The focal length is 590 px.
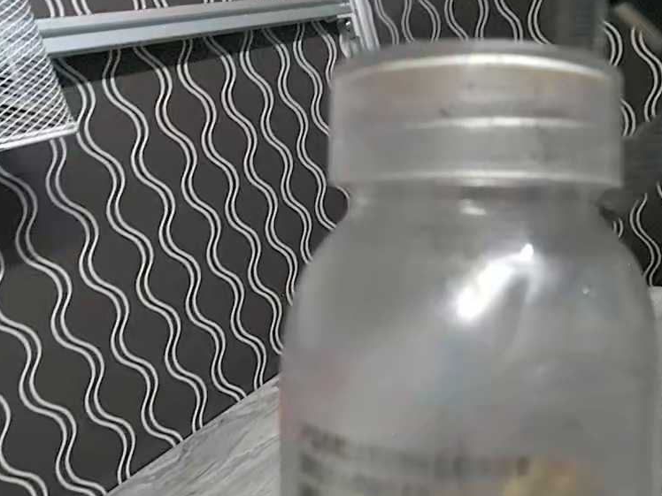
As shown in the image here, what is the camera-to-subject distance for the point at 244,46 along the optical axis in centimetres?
79.2

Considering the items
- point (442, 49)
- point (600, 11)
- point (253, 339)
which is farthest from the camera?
point (253, 339)

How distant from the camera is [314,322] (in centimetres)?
7.3

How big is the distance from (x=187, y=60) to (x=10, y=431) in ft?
1.297

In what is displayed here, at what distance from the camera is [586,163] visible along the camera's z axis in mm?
63

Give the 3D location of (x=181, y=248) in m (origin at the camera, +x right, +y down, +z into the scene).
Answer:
(-0.157, -0.001, 0.734)

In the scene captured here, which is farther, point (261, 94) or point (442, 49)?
point (261, 94)

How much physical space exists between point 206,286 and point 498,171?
0.706 metres

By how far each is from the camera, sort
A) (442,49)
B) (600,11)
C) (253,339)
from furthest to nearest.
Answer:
(253,339), (600,11), (442,49)

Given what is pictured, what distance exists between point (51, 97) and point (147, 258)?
0.217 m

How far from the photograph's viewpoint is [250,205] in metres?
0.787

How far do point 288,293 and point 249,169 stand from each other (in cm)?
15.7

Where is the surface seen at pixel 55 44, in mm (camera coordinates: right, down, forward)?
(-247, -181, 635)

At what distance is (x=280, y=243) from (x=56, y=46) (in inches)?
12.25

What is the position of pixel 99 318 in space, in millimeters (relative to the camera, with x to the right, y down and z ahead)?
(-221, 65, 680)

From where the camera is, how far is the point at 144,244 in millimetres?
710

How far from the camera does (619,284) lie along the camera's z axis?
0.213 feet

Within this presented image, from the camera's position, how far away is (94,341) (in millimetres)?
676

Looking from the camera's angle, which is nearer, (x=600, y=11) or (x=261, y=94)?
(x=600, y=11)

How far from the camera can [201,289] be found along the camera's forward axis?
745 millimetres

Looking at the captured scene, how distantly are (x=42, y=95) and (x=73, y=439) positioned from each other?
31.4cm

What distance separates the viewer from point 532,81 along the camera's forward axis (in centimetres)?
6.1
